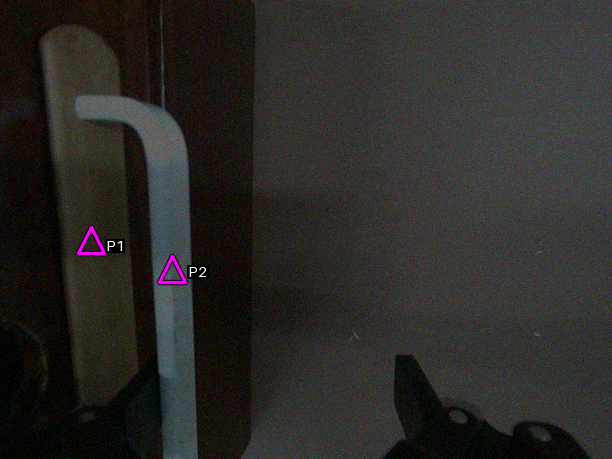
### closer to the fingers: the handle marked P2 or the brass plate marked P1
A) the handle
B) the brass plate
A

